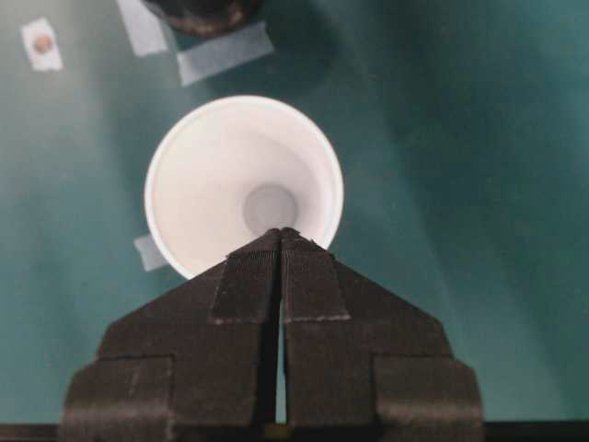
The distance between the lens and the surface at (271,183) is 306 millimeters.
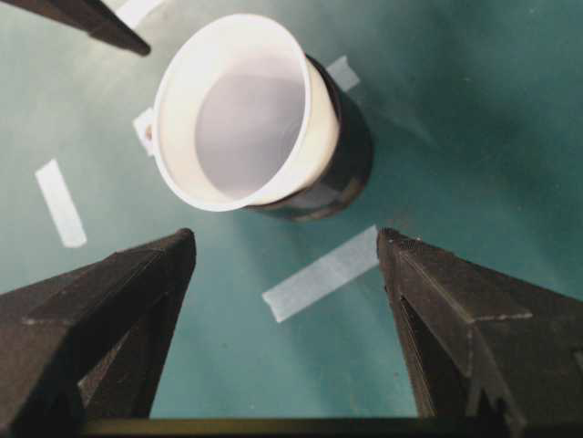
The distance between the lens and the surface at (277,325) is 312 millimeters.
